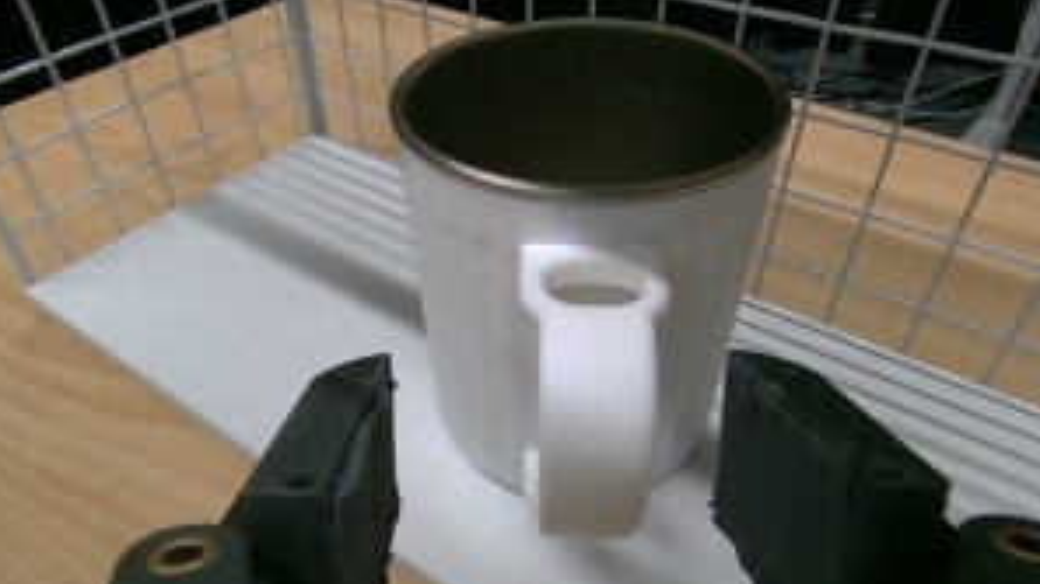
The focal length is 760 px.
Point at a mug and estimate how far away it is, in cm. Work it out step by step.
Pixel: (593, 127)
Edge pixels: (492, 475), (613, 23)
Apparent span = √((613 − 492)² + (475 − 23)²) = 468 px
Real span ≈ 12.8 cm
Depth = focal length × real span / apparent span = 760 × 12.8 / 468 = 20.8 cm
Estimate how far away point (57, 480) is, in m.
0.25
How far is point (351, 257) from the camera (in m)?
0.30
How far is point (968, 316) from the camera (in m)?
0.29
